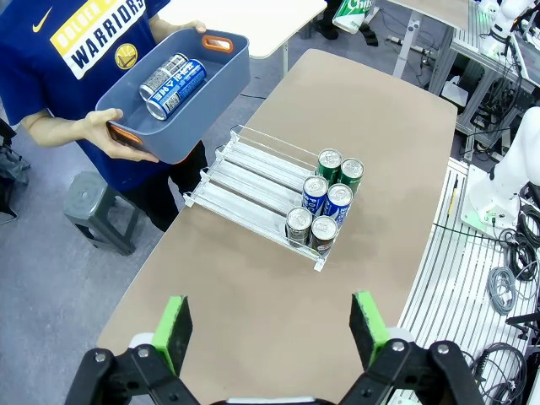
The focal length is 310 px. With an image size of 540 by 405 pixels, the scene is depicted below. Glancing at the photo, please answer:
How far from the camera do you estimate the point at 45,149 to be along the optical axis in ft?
6.640

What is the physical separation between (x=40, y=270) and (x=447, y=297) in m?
2.203

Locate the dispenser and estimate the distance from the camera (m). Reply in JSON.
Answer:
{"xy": [254, 179], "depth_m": 0.783}

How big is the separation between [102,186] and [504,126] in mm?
2492

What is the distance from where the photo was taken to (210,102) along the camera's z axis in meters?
0.539

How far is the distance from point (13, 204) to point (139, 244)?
4.320 feet

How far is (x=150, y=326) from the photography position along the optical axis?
63.1cm

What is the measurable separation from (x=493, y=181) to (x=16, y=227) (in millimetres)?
2769

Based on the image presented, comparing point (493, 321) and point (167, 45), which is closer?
point (167, 45)

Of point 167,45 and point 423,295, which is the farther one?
point 423,295

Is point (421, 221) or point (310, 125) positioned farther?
point (310, 125)

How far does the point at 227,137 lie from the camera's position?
201.1 centimetres

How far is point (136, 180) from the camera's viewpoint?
0.855m

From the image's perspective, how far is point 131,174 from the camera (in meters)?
0.815

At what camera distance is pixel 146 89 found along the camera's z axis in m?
0.536

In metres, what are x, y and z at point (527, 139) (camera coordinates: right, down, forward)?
(0.641, -0.162, 0.551)

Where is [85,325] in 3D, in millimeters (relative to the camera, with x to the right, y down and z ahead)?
(-1068, 695, 1427)

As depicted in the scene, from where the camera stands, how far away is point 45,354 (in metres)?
1.319
